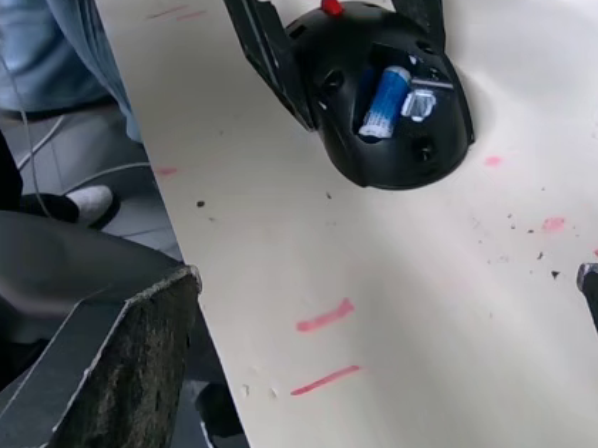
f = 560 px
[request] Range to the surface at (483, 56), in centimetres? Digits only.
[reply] 24.4
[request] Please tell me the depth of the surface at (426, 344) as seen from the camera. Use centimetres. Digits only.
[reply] 16.9
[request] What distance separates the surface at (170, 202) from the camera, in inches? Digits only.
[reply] 8.8
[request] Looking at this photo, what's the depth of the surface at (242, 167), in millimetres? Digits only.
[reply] 229
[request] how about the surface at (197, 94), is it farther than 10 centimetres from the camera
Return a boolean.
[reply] True
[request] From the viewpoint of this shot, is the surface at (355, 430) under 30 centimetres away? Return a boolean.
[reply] True
